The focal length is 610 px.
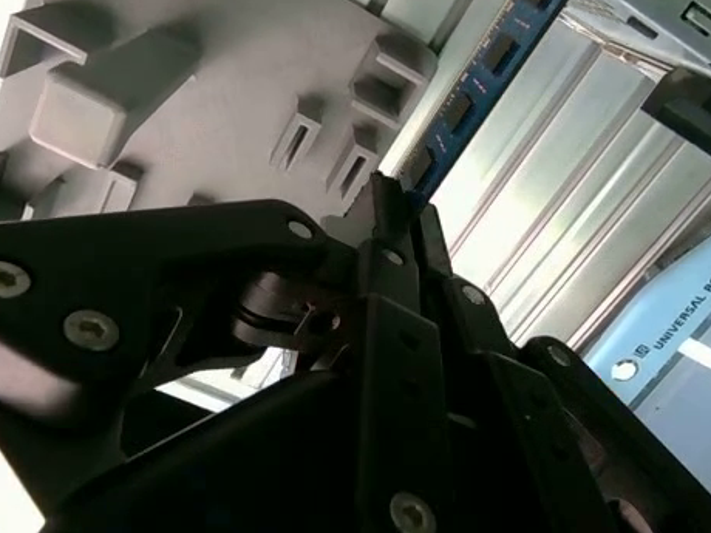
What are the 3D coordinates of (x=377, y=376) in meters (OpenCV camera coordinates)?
(0.003, 0.015, 0.084)

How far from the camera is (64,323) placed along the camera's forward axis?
0.074 metres

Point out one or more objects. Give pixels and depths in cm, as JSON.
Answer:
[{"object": "ram", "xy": [498, 48], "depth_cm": 14.8}, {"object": "fixture", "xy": [200, 98], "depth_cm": 34.0}]

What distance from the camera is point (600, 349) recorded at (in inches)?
15.77

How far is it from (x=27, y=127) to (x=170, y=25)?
0.104m

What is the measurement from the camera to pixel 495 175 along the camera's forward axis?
1.224 ft

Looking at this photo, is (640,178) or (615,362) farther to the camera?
(615,362)

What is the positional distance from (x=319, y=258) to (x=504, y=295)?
317mm

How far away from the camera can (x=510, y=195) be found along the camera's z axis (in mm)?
380

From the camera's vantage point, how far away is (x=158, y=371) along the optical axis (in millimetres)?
98

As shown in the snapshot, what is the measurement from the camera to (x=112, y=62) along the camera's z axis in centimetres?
24.7

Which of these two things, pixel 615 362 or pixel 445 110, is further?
pixel 615 362

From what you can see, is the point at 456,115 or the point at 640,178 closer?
the point at 456,115

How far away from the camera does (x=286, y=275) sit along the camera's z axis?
0.114 meters

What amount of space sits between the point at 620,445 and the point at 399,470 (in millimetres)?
55

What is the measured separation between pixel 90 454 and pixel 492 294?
0.364m

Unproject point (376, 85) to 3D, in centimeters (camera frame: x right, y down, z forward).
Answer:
(1.1, -9.6, 32.4)

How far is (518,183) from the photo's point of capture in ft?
1.232
